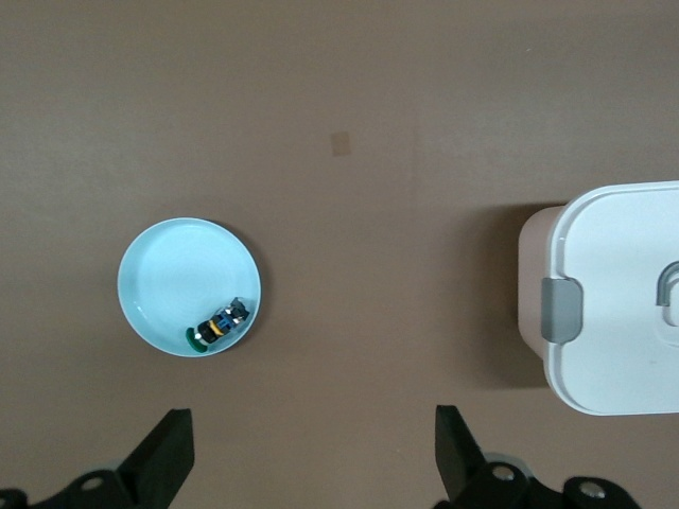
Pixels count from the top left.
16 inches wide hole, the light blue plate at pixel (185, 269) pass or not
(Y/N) Y
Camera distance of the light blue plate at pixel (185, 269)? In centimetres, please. 54.5
